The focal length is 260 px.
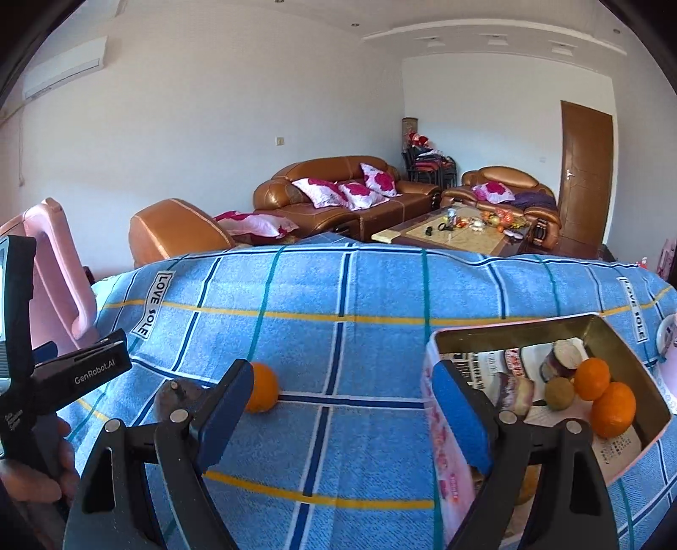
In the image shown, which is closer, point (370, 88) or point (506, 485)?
point (506, 485)

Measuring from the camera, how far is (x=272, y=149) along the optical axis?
7.340ft

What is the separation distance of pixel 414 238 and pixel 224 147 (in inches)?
71.32

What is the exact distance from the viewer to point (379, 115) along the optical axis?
10.260 ft

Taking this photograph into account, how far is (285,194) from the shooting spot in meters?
2.125

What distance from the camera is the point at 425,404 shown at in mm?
170

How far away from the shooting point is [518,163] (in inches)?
110.27

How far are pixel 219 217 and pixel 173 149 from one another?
0.839 metres

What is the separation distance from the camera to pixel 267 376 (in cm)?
17.6

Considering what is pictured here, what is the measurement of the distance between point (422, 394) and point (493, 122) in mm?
4244

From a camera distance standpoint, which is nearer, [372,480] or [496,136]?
[372,480]

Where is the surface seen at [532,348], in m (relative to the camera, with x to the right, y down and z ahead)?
(0.177, 0.053, 0.188)

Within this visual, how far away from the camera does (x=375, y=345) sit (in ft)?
0.724

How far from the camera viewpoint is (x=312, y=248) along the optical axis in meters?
0.279

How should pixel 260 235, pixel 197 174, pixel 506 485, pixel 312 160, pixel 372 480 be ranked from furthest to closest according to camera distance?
pixel 312 160 → pixel 197 174 → pixel 260 235 → pixel 372 480 → pixel 506 485

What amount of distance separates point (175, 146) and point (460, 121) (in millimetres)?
3792

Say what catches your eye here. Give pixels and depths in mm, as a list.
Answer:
- stem (175, 398): 132 mm

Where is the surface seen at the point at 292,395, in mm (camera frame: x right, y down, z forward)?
(-38, 81, 190)
